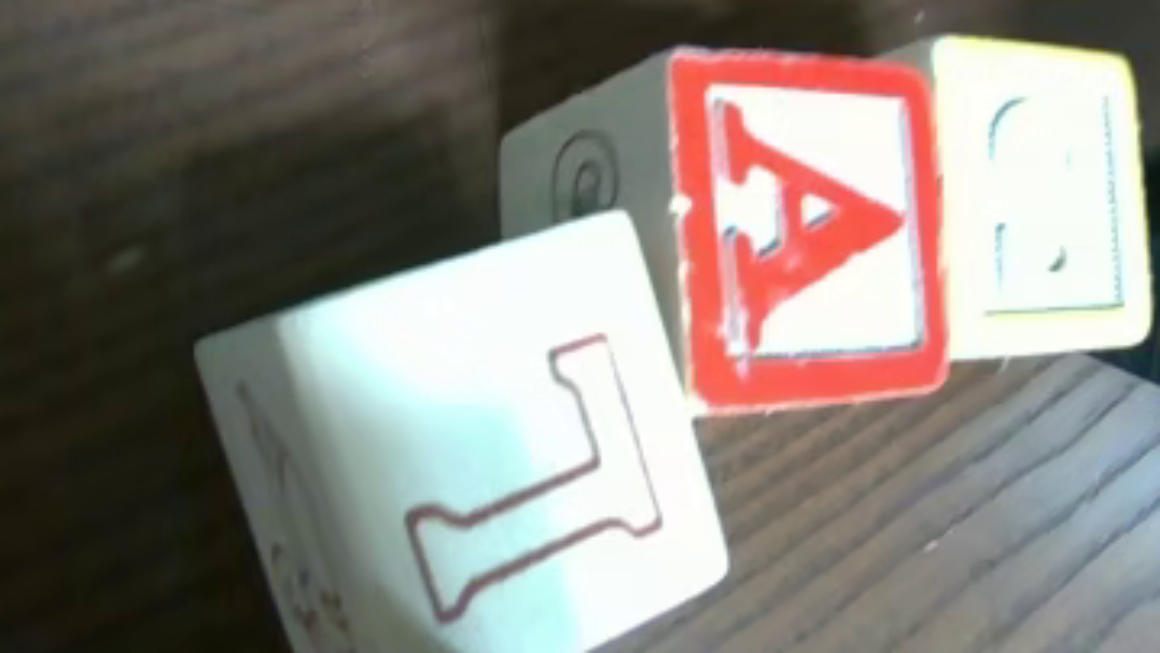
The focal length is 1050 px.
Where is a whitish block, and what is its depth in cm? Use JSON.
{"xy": [1048, 279], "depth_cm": 10.6}
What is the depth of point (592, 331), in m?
0.078
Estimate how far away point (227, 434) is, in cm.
9.2
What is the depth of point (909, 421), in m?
0.136
